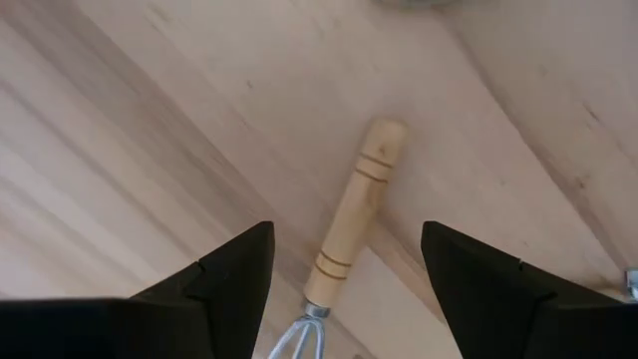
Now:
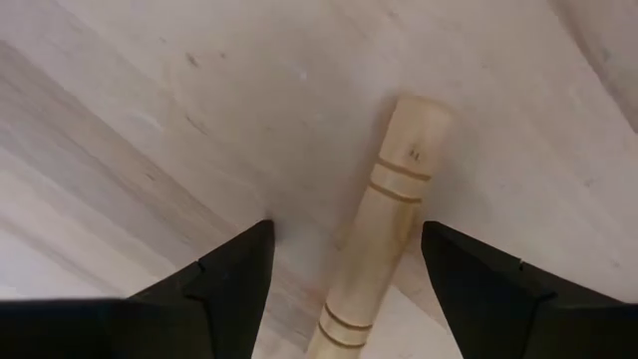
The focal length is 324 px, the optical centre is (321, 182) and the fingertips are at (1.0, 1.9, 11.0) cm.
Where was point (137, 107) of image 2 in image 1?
[213, 112]
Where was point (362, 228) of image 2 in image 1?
[348, 197]
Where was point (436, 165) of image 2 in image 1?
[396, 159]
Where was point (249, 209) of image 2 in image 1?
[274, 184]
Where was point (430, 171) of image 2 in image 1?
[393, 162]
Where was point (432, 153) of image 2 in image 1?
[394, 151]
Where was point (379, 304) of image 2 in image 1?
[357, 251]
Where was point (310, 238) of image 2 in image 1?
[310, 205]
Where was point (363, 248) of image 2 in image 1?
[348, 211]
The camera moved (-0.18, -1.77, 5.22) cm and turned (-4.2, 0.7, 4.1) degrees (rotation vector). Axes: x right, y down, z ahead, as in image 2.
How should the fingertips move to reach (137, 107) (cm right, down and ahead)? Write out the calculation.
In image 1: (213, 112)
Lens distortion: small
Without the rotation = (213, 112) rotated by (4.2, -0.7, -4.1) degrees = (201, 95)
Disparity in x = 201 - 137 = 64 px
Pixels from centre = 201 - 321 = -120 px
Depth = (focal length * move right - pixels from centre * move ahead) / disparity = (324 * (-0.18) - (-120) * 5.22) / 64 = (-58.32 - (-626.4)) / 64 = 568.08 / 64 = 8.9 cm
Right of the camera = (x - centre x) * depth / focal length = (137 - 321) * 8.9 / 324 = -5.1 cm
Down from the camera = (y - centre y) * depth / focal length = (107 - 182) * 8.9 / 324 = -2.1 cm
From the fingertips = (right, down, depth) - fingertips = (-5.1, -2.1, 8.9) - (1.0, 1.9, 11.0) = (-6.1, -4.0, -2.1) cm
Would the fingertips close on that exact spot? no
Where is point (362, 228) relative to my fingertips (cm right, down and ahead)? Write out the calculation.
In image 1: (348, 197)
Lens distortion: small
Without the rotation = (348, 197) rotated by (4.2, -0.7, -4.1) degrees = (344, 171)
Disparity in y = 171 - 228 = -57 px
Pixels from centre = 171 - 182 = -11 px
Depth = (focal length * move down - pixels from centre * move ahead) / disparity = (324 * (-1.77) - (-11) * 5.22) / (-57) = (-573.48 - (-57.42)) / (-57) = -516.06 / (-57) = 9.1 cm
Right of the camera = (x - centre x) * depth / focal length = (362 - 321) * 9.1 / 324 = 1.2 cm
Down from the camera = (y - centre y) * depth / focal length = (228 - 182) * 9.1 / 324 = 1.3 cm
From the fingertips = (right, down, depth) - fingertips = (1.2, 1.3, 9.1) - (1.0, 1.9, 11.0) = (0.2, -0.6, -1.9) cm
Would the fingertips close on that exact spot? maybe
